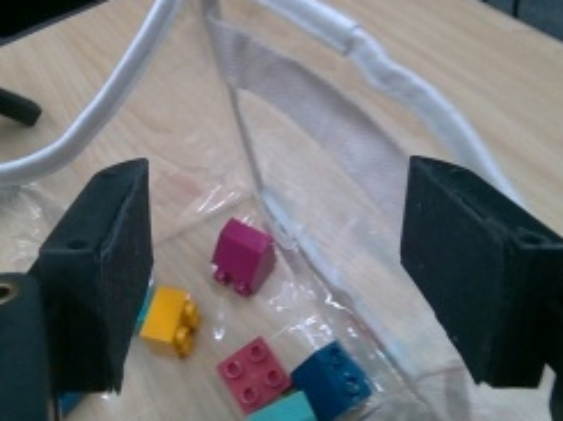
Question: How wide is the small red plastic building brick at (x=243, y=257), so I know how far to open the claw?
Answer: 38 mm

